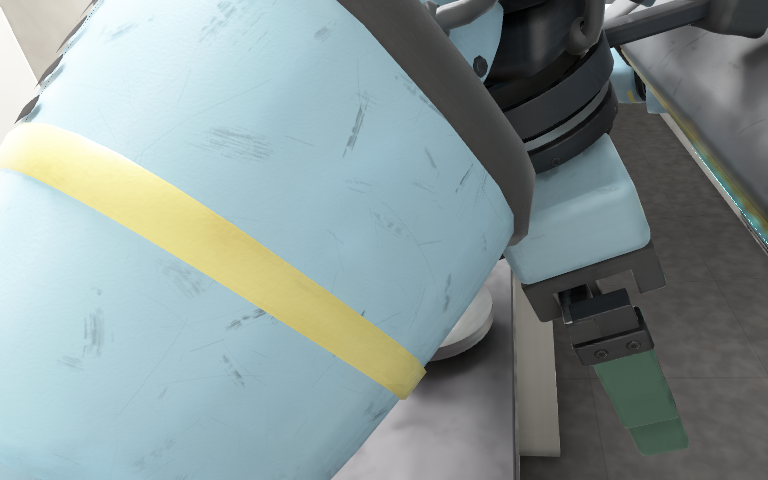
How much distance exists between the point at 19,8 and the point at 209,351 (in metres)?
4.959

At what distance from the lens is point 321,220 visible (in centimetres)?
9.7

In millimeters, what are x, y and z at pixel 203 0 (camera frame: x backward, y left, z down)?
(-89, 30, -39)

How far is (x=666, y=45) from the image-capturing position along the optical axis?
264 mm

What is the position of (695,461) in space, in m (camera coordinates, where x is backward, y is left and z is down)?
(-1.274, -0.731, 0.520)

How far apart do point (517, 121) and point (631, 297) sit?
1837 millimetres

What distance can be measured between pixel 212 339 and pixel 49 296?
25 millimetres

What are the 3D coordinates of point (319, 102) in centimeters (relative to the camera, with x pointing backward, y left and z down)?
(-9.3, 1.1, -2.4)

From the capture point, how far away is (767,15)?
196 mm

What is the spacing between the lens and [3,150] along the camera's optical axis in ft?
0.352

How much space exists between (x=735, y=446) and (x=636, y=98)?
116.4 centimetres

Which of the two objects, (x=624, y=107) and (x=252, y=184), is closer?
(x=252, y=184)

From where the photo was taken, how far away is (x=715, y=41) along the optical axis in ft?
0.751

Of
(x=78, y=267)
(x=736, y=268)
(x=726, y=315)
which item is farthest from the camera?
(x=736, y=268)

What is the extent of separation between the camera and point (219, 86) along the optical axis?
0.087 metres

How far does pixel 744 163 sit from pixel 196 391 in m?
0.164

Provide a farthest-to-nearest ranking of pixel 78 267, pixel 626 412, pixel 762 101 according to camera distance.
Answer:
pixel 626 412
pixel 762 101
pixel 78 267

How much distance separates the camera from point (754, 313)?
5.412ft

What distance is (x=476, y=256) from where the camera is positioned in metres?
0.125

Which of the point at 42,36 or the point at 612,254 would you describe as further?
the point at 42,36

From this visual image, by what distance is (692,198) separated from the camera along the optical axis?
2.299m

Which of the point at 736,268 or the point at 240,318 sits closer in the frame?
the point at 240,318

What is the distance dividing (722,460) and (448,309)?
4.803 ft
